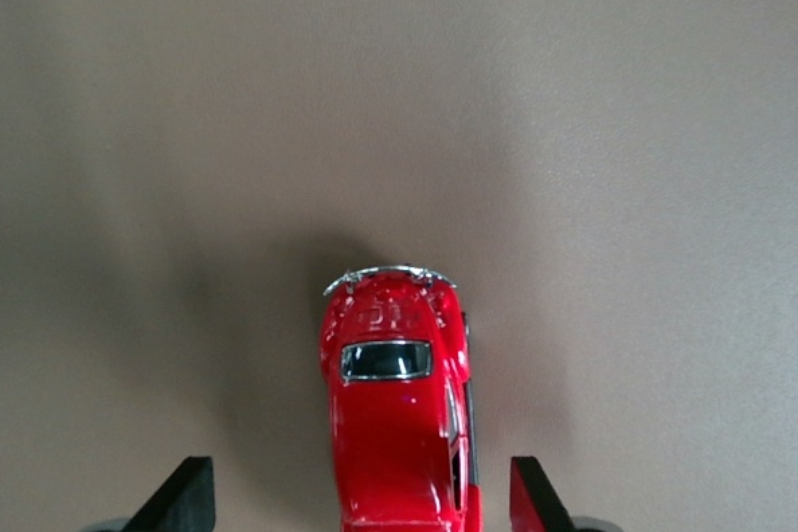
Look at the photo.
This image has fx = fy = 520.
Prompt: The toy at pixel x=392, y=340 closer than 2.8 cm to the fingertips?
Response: no

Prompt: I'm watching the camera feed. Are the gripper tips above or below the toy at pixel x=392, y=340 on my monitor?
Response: below

